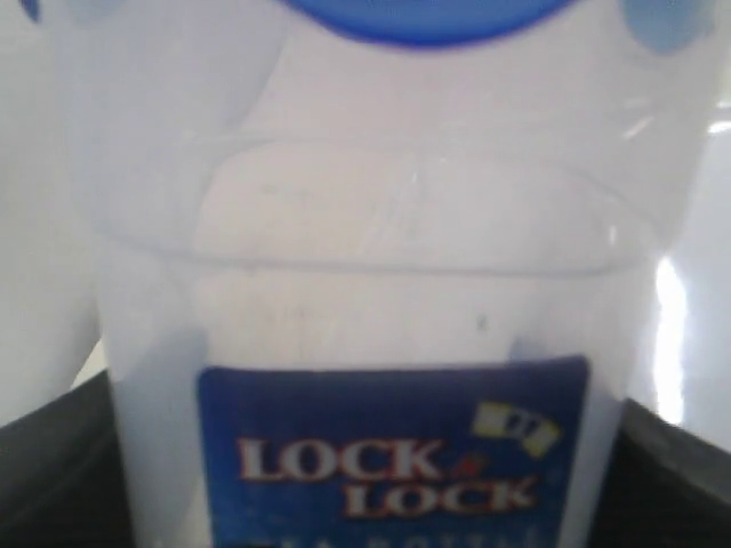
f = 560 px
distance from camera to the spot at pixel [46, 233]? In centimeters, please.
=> 36.8 centimeters
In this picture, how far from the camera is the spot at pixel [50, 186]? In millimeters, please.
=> 369 millimeters
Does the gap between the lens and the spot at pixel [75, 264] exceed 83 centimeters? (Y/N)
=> N
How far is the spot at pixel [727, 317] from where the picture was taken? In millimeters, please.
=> 212 millimeters
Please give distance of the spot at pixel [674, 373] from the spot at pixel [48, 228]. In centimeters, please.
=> 36.2 centimeters
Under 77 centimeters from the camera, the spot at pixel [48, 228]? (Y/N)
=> Y
